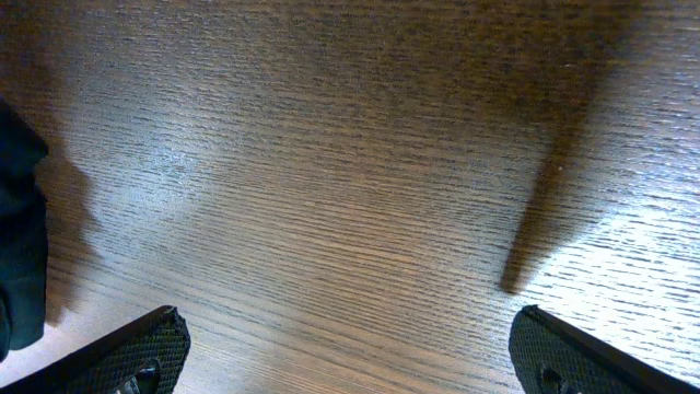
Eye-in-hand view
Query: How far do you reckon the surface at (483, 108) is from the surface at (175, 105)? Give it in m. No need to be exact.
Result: They're about 0.09 metres apart.
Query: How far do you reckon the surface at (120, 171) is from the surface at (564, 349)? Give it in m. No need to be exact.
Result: They're about 0.15 metres apart.
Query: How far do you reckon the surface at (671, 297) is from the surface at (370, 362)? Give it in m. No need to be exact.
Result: They're about 0.10 metres apart.
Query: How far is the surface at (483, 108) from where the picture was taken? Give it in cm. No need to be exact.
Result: Looks like 8 centimetres.
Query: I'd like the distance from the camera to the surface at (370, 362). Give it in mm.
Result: Maybe 141 millimetres.
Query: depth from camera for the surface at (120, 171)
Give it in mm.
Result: Depth: 131 millimetres.
